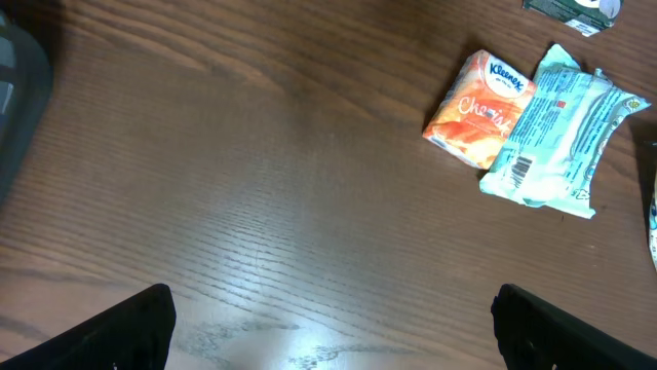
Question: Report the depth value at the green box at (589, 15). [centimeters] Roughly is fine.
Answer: About 25 cm from the camera.

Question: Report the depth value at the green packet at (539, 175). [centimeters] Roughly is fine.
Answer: About 25 cm from the camera.

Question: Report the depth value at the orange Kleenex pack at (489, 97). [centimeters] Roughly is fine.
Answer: About 24 cm from the camera.

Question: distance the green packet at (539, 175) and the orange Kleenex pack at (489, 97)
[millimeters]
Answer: Roughly 71 mm in a straight line.

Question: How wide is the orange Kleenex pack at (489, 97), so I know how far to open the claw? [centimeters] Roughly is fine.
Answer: Probably around 5 cm.

